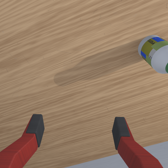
Operator: hey which is further back, pixel (80, 136) or the bottle at pixel (163, 56)
Robot: Looks like pixel (80, 136).
Operator: distance from camera to pixel (134, 50)?
Robot: Approximately 315 millimeters.
Operator: Tell me the distance from the viewpoint to pixel (127, 16).
Robot: Somewhere near 274 millimeters.
Operator: How far does pixel (148, 127) lie from the point of view of this shot?
Robot: Roughly 468 millimeters from the viewpoint.
Operator: what is distance of pixel (130, 100) to the camera
Robot: That's 395 millimeters.
